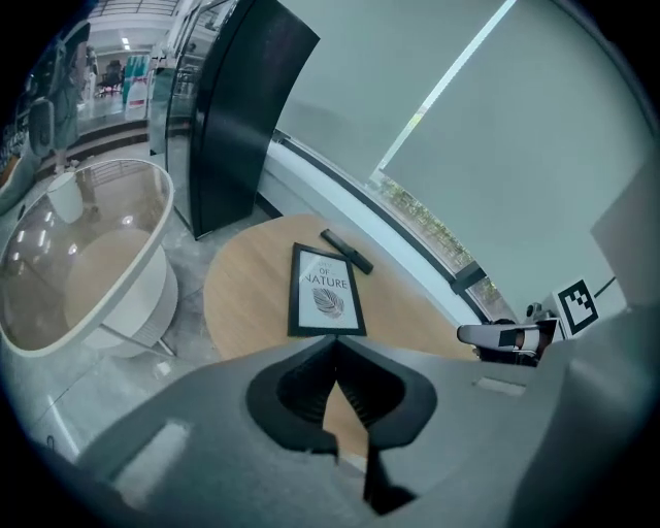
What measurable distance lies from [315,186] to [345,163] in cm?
25.1

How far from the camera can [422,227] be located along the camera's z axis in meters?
0.905

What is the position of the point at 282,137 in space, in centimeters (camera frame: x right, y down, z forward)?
(-39.1, -97.8, 101.4)

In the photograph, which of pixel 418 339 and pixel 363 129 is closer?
pixel 418 339

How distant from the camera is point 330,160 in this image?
2.944ft

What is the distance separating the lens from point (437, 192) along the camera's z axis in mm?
680

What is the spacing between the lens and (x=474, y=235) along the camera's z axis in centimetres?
66.7

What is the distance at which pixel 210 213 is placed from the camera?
0.761 m

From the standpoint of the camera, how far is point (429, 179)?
0.674 m

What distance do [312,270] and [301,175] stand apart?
2.413ft

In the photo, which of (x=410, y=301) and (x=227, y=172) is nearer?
(x=410, y=301)

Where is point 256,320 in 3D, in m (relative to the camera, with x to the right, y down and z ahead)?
(-0.130, 0.102, 0.245)

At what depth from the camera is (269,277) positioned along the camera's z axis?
304mm

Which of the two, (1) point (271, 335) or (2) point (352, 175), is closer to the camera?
(1) point (271, 335)

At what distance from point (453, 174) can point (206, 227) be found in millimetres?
1413

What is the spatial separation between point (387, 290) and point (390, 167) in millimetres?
690

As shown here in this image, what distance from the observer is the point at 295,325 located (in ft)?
0.867

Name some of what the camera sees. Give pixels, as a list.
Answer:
- tall dark panel (236, 112)
